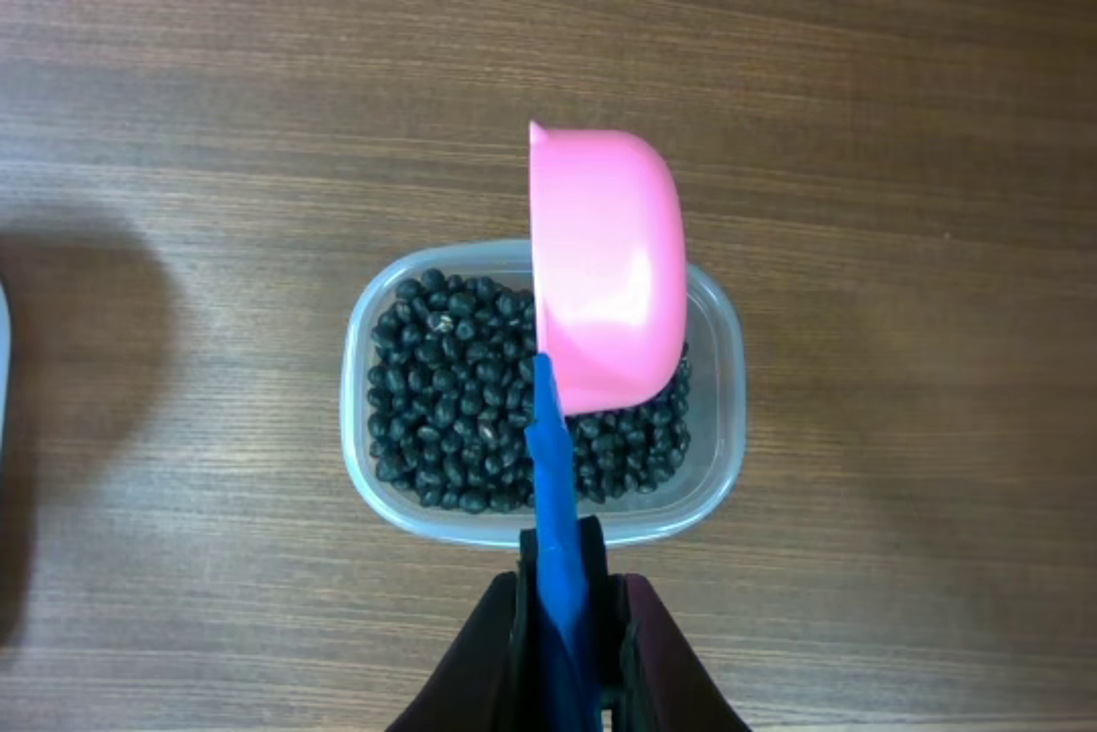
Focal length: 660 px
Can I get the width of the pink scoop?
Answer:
0.032 metres
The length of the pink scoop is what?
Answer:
0.062 metres
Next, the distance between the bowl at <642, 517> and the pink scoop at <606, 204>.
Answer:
0.156 metres
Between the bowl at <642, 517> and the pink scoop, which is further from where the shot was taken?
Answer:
The bowl
